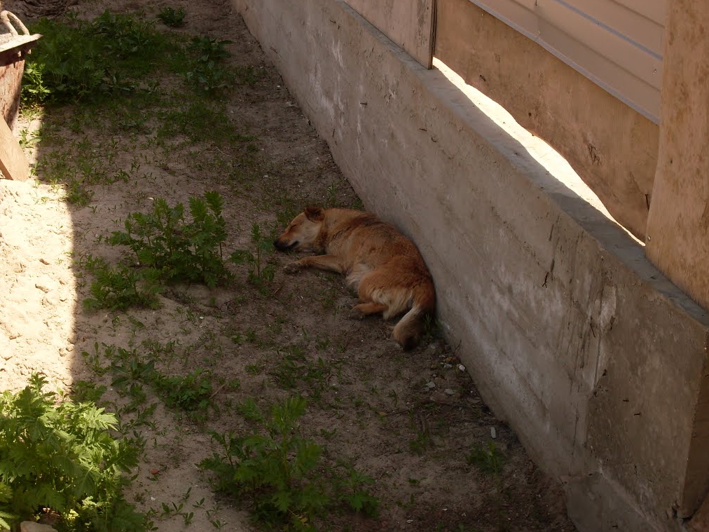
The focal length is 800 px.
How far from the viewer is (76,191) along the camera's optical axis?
7563 mm

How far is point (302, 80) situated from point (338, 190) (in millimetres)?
2038

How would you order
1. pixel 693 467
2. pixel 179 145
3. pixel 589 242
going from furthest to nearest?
pixel 179 145 → pixel 589 242 → pixel 693 467

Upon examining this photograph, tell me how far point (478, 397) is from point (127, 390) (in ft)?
7.97

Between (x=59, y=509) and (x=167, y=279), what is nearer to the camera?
(x=59, y=509)

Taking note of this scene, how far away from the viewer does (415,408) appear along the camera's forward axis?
5554mm

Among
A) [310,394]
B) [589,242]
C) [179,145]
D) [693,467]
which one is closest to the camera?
[693,467]

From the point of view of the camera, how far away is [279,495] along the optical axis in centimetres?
426

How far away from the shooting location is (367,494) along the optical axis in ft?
15.0

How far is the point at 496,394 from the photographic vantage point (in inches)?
213

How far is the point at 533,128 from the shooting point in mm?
5102

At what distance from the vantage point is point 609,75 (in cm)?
420

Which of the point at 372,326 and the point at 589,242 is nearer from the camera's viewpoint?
the point at 589,242

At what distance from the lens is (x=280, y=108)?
402 inches

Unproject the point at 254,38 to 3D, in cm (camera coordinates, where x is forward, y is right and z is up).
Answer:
(1192, -150, 340)

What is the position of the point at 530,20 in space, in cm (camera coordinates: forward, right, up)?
(498, 110, 154)

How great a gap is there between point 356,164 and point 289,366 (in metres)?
3.04

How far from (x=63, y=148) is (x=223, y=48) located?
137 inches

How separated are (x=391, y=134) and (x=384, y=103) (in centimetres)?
31

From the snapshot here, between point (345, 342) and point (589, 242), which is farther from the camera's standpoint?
point (345, 342)

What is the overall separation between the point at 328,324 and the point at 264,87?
5217mm

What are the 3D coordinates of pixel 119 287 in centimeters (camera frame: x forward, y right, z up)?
(601, -178, -16)

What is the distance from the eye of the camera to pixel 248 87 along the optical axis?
1067cm
